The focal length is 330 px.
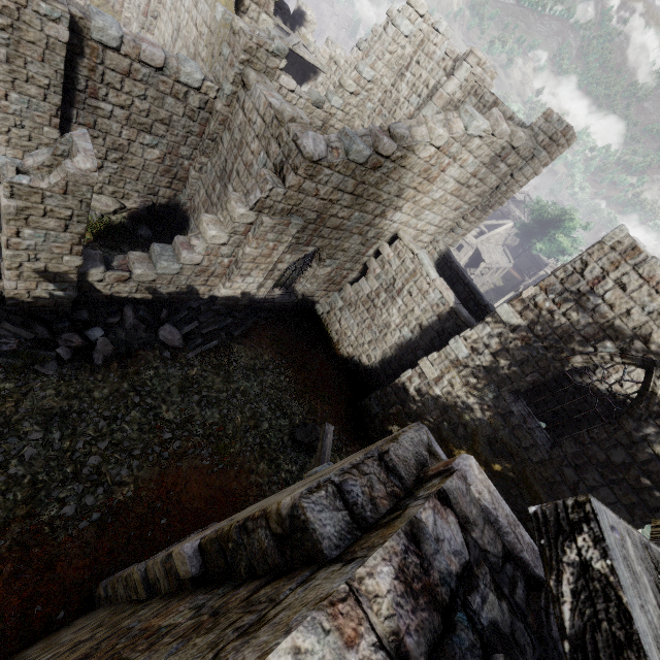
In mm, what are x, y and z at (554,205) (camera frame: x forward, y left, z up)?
(46781, -31797, 17616)

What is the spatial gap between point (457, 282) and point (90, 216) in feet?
48.6

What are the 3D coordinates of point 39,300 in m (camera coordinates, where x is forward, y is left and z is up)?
(8.36, 7.35, 0.74)

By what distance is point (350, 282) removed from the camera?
1555 cm

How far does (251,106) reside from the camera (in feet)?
33.9

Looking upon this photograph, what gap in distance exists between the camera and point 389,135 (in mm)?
9703

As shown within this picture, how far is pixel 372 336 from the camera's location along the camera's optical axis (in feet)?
46.9

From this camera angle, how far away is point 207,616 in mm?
1581

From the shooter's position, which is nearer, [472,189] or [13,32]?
[13,32]

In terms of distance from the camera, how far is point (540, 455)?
355 inches

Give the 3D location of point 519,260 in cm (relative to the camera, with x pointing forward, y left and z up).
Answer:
(5703, -3270, 1203)

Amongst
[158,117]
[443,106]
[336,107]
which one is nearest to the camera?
[158,117]

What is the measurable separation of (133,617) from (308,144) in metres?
9.25

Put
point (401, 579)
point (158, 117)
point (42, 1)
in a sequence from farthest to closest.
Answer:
point (158, 117)
point (42, 1)
point (401, 579)

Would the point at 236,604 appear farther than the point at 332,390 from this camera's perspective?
No

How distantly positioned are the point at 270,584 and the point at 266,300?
12708mm

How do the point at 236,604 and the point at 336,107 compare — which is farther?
the point at 336,107

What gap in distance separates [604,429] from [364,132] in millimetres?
10051

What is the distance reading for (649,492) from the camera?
7.57 metres

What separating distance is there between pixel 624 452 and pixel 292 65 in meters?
28.1

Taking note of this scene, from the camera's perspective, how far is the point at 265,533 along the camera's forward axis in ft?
5.75

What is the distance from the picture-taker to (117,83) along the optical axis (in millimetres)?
9641

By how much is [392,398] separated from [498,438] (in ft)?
12.2
